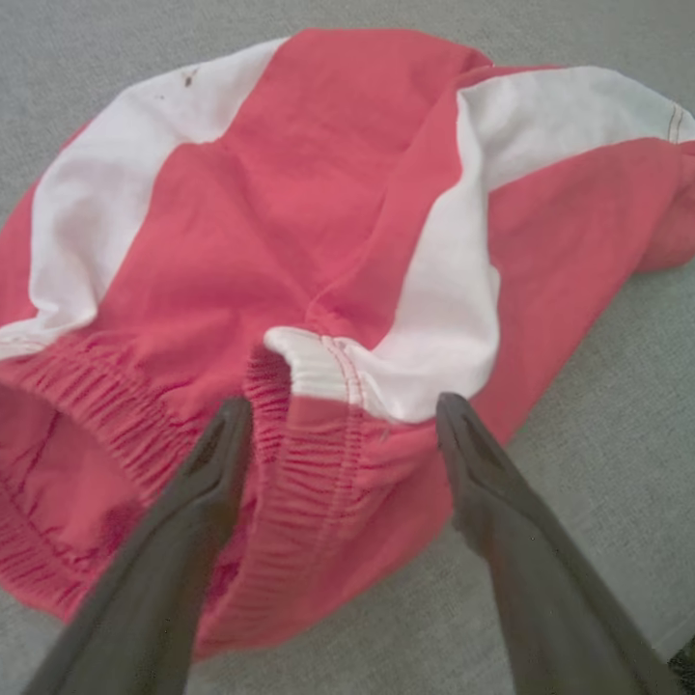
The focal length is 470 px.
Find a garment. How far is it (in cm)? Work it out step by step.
Position in the image: (336, 233)
Opposite edges: (15, 595), (501, 68)
Size in the image = √((501 - 15)² + (595 - 68)²) = 717 px
True size ≈ 21.1 cm
Distance from the camera = focal length × true size / size in the image = 470 × 21.1 / 717 = 13.8 cm
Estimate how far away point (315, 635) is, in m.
0.144
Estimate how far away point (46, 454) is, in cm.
13.4
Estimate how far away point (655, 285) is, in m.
0.214
